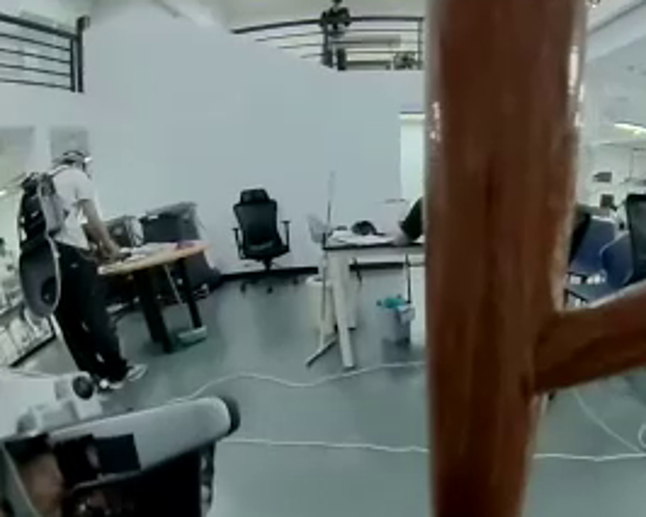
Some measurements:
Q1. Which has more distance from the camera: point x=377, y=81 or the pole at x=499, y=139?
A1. Looks like point x=377, y=81.

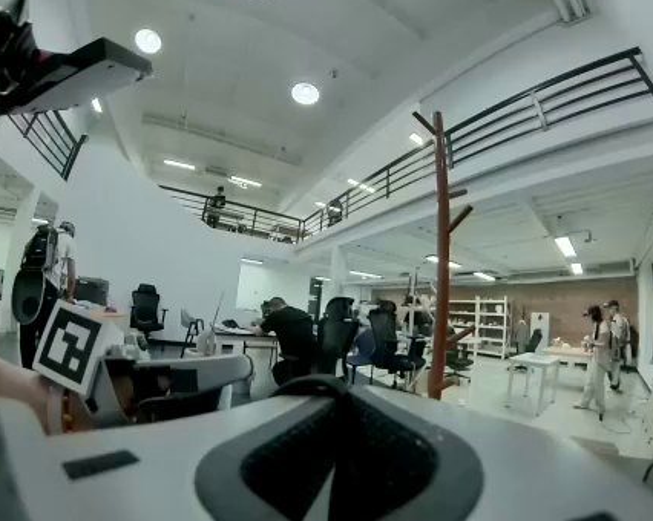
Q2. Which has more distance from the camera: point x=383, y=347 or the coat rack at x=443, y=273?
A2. Looks like point x=383, y=347.

